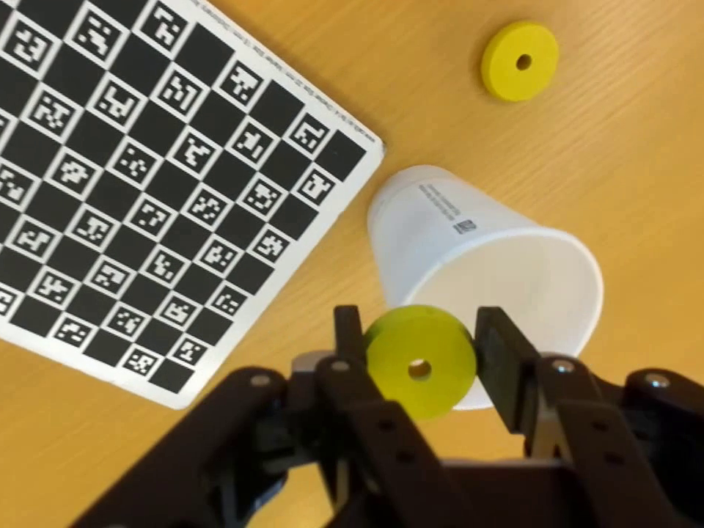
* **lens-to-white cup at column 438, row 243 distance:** 21.2 cm.
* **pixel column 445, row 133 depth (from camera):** 28.8 cm.
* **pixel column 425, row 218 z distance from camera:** 23.3 cm.
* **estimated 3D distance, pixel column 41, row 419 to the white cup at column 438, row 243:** 28.0 cm.
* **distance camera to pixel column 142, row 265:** 27.4 cm.
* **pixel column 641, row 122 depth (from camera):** 30.9 cm.
